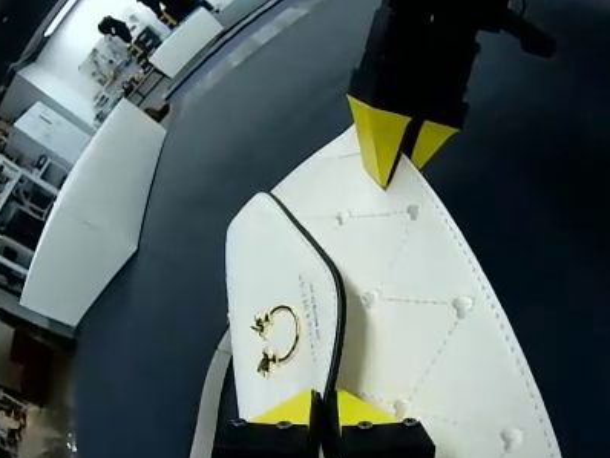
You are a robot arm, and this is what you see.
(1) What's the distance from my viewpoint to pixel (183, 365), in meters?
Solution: Pixel (183, 365) sits about 0.262 m away.
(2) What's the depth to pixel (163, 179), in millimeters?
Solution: The depth is 539 mm.
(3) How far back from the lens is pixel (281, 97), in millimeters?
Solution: That's 409 mm.
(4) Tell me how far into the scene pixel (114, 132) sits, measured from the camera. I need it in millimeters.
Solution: Close to 546 mm.
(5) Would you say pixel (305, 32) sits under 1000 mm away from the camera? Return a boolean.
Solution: true
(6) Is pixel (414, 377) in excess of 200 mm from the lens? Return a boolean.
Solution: false
